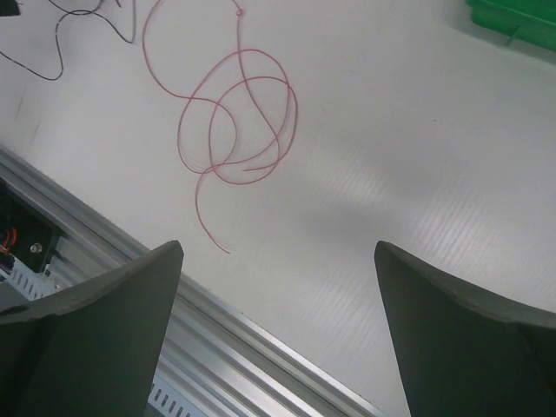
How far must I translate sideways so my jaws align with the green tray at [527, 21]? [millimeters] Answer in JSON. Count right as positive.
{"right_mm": 174}

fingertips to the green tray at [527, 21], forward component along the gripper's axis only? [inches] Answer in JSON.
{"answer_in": 6.5}

